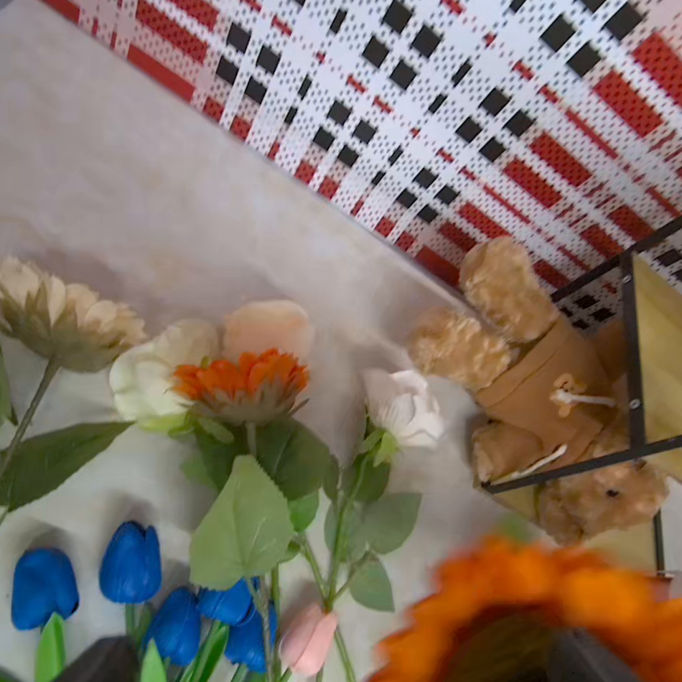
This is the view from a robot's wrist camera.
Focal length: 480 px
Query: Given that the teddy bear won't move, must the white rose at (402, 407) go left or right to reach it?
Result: right
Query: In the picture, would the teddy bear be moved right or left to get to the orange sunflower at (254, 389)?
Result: left
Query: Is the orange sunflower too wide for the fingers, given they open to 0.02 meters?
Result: yes
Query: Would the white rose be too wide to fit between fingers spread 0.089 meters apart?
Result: no
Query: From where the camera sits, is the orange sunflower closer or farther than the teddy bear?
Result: closer
